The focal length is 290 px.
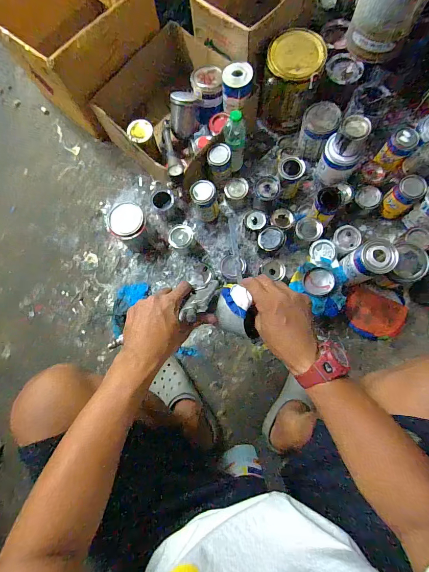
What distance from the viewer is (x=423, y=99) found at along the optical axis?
2.871 ft

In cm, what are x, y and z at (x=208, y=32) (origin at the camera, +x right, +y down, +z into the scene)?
(-1.8, -72.8, 83.1)

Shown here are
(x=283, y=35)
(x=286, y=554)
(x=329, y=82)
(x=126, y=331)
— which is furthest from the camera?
(x=329, y=82)

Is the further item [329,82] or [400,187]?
[329,82]

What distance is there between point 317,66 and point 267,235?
1.524ft

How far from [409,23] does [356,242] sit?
561mm

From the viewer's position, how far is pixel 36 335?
889 mm

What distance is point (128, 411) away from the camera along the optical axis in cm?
38.2

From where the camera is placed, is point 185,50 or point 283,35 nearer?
point 283,35

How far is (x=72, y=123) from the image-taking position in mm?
1012

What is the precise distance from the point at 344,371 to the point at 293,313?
10.1 cm

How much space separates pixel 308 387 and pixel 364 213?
0.644 m

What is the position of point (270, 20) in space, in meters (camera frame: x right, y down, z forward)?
(0.144, -0.682, 0.744)

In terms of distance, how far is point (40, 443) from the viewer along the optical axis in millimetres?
388

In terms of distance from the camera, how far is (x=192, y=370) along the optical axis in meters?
0.841

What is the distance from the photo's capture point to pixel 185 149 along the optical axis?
0.926 metres

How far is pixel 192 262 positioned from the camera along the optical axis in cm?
90.1

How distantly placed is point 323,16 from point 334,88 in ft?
0.969

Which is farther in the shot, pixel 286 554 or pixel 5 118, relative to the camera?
pixel 5 118

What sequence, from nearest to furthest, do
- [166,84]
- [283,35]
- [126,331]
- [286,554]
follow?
1. [286,554]
2. [126,331]
3. [283,35]
4. [166,84]

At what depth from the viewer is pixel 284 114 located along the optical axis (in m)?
0.872

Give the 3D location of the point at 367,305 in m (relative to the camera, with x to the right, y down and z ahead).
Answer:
(0.428, 0.055, 0.811)

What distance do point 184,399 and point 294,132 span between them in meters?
0.851
